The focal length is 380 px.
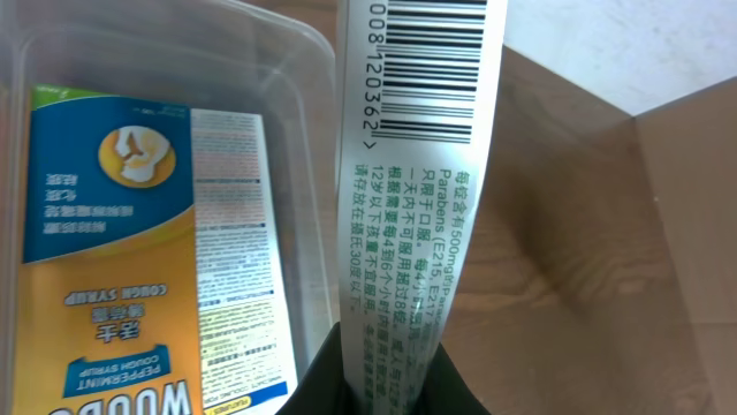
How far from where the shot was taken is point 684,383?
59.0 centimetres

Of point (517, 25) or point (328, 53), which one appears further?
point (517, 25)

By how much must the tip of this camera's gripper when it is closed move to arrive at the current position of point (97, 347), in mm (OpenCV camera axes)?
(-97, 16, 36)

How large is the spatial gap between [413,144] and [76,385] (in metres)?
0.146

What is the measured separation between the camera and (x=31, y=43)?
13.2 cm

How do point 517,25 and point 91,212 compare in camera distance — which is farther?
point 517,25

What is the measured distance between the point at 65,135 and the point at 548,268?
1.488 ft

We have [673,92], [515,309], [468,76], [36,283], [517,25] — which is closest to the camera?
[468,76]

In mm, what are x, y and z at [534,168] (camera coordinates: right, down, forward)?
(209, -51, 479)

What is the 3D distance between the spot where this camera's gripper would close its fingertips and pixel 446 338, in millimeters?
247

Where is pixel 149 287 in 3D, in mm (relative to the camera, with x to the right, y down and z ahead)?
(-87, 31, 145)

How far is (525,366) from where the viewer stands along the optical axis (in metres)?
0.373

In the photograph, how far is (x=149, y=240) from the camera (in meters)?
0.149

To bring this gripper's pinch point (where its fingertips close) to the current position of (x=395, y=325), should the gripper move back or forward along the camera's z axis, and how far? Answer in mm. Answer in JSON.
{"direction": "back", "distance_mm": 35}

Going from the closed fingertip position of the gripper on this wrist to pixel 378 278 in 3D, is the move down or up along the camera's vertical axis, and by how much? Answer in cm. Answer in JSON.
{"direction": "up", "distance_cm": 2.3}

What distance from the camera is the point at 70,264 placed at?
13.3 centimetres

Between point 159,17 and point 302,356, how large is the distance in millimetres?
176

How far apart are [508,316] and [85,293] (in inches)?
13.83

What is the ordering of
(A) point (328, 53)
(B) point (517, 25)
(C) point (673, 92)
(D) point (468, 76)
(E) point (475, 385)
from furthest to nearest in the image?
1. (C) point (673, 92)
2. (B) point (517, 25)
3. (E) point (475, 385)
4. (A) point (328, 53)
5. (D) point (468, 76)

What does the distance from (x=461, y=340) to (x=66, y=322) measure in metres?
0.285

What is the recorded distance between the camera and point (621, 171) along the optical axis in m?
0.655

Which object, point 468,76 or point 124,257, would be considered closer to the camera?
point 468,76

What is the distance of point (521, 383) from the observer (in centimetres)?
36.4

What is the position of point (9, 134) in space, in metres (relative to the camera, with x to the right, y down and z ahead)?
(-0.127, -0.026, 0.129)

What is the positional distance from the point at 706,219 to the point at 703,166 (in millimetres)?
98

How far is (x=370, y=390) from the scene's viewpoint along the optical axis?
64mm

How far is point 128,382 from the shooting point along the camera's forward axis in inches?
5.28
